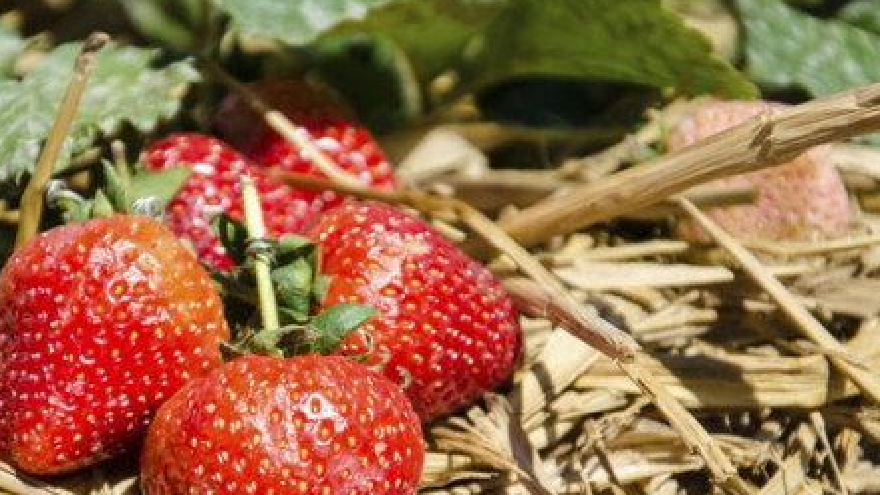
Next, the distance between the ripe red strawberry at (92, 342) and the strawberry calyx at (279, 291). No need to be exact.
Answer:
around 3 centimetres
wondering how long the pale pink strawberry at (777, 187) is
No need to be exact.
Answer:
around 3 centimetres
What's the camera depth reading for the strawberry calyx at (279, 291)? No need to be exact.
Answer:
around 33 centimetres
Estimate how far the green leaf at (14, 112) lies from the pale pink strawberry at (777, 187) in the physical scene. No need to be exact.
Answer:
around 13 centimetres
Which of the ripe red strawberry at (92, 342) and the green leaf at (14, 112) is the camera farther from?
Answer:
the green leaf
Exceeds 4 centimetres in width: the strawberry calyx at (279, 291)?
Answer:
no
